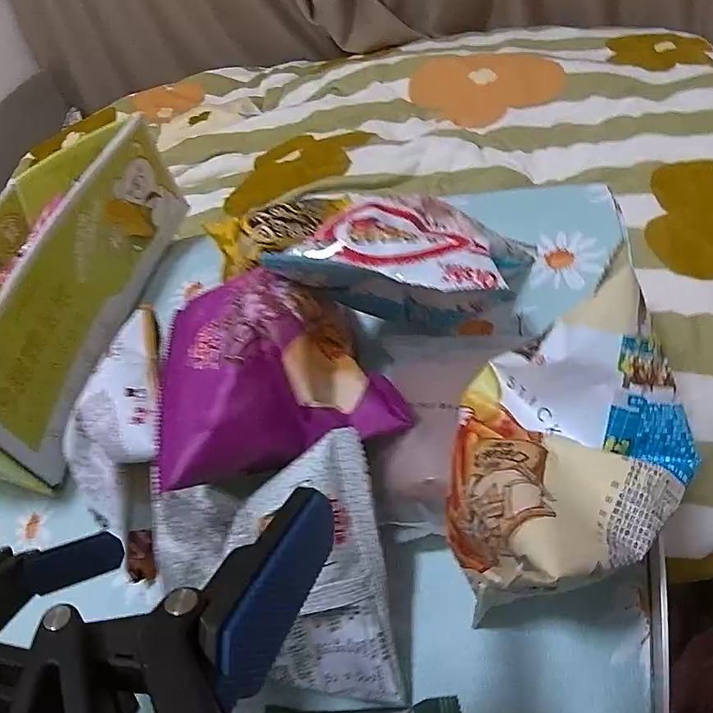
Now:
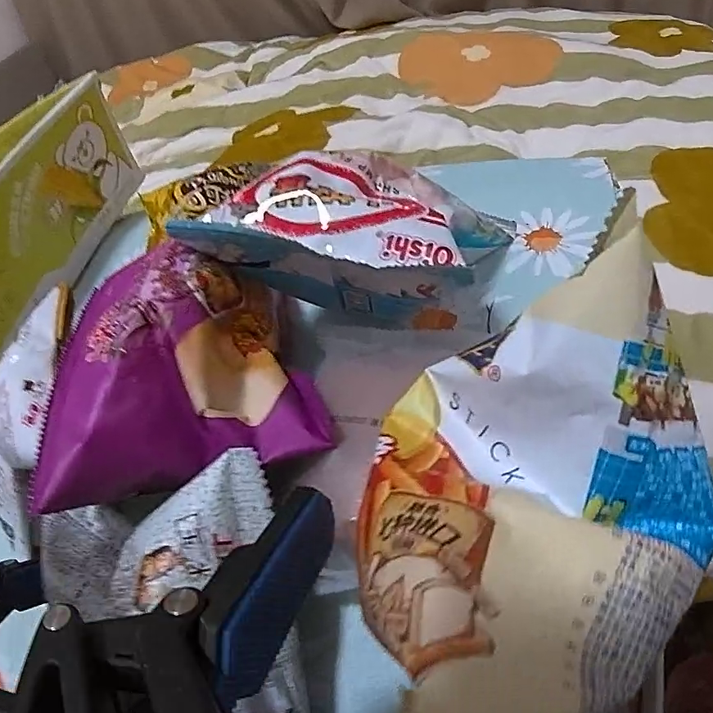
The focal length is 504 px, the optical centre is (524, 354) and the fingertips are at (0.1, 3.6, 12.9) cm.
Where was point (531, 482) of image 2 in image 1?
[566, 433]
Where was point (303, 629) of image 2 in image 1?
[389, 569]
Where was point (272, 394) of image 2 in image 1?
[358, 389]
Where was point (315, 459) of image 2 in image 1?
[396, 437]
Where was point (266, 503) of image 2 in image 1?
[363, 469]
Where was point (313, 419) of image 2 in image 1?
[393, 406]
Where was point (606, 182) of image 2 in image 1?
[609, 207]
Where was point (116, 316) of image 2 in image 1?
[216, 332]
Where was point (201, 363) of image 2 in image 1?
[304, 366]
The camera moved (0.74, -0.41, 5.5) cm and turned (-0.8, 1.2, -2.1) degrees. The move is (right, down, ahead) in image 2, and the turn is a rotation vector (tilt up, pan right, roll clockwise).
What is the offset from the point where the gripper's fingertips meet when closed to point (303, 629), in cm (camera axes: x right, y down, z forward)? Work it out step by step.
In image 1: (389, 569)
Lens distortion: too large to triangulate
Depth ≈ 14.2 cm
Right of the camera ≈ -7.6 cm
Down from the camera ≈ 9.5 cm
From the fingertips = (right, down, depth) - fingertips = (-7.6, 9.5, 14.2) - (0.1, 3.6, 12.9) = (-7.7, 5.9, 1.3) cm
Between the fingers? no
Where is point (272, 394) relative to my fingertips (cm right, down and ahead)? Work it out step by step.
In image 1: (358, 389)
Lens distortion: too large to triangulate
Depth ≈ 15.0 cm
Right of the camera ≈ -8.3 cm
Down from the camera ≈ 1.3 cm
From the fingertips = (right, down, depth) - fingertips = (-8.3, 1.3, 15.0) - (0.1, 3.6, 12.9) = (-8.4, -2.3, 2.1) cm
Between the fingers? no
